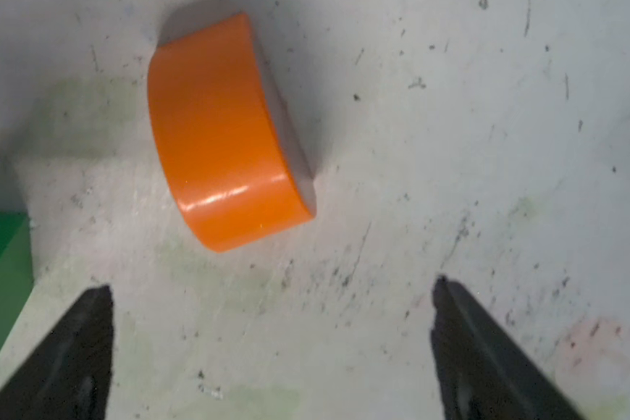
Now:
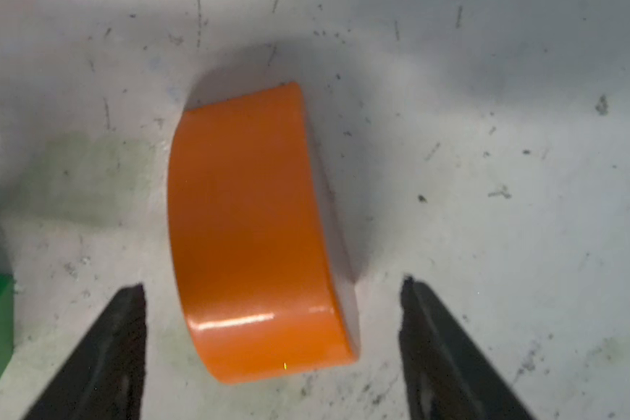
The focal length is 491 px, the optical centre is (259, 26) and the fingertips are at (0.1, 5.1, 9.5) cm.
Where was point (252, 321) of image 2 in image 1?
[229, 195]
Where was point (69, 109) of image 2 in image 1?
[62, 58]
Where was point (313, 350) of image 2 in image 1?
[280, 211]
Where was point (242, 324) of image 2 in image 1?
[222, 198]
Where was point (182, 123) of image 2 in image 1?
[156, 57]
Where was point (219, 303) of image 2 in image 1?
[202, 184]
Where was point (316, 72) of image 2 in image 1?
[259, 1]
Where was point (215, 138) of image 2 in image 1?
[182, 58]
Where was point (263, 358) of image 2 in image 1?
[243, 222]
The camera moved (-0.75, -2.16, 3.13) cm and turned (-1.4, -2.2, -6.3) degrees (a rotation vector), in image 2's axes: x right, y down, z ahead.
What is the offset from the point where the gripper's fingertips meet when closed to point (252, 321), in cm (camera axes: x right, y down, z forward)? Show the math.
Match in image 1: (229, 195)
Lens distortion: small
With the camera's turn undone = (229, 195) rotated by (1.4, 2.2, 6.3) degrees = (231, 178)
Parallax in y = 178 - 321 = -143 px
Pixels from centre = 178 - 26 = 152 px
Depth = (focal length · move down - pixels from centre · move ahead) / parallax = (491 · (-2.16) - 152 · 3.13) / (-143) = (-1060.56 - 475.76) / (-143) = -1536.32 / (-143) = 10.7 cm
Right of the camera ≈ -0.2 cm
Down from the camera ≈ 6.0 cm
From the fingertips = (right, down, depth) - fingertips = (-0.2, 6.0, 10.7) - (0.1, 5.1, 9.5) = (-0.3, 0.9, 1.2) cm
Between the fingers? maybe
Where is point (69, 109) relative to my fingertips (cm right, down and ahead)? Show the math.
Match in image 1: (62, 58)
Lens distortion: small
With the camera's turn undone = (62, 58) rotated by (1.4, 2.2, 6.3) degrees = (82, 25)
Parallax in y = 25 - 109 = -84 px
Pixels from centre = 25 - 26 = -1 px
Depth = (focal length · move down - pixels from centre · move ahead) / parallax = (491 · (-2.16) - (-1) · 3.13) / (-84) = (-1060.56 - (-3.13)) / (-84) = -1057.43 / (-84) = 12.6 cm
Right of the camera = (x - centre x) · depth / focal length = (69 - 259) · 12.6 / 491 = -4.9 cm
Down from the camera = (y - centre y) · depth / focal length = (109 - 26) · 12.6 / 491 = 2.1 cm
From the fingertips = (right, down, depth) - fingertips = (-4.9, 2.1, 12.6) - (0.1, 5.1, 9.5) = (-5.0, -3.0, 3.1) cm
Between the fingers? no
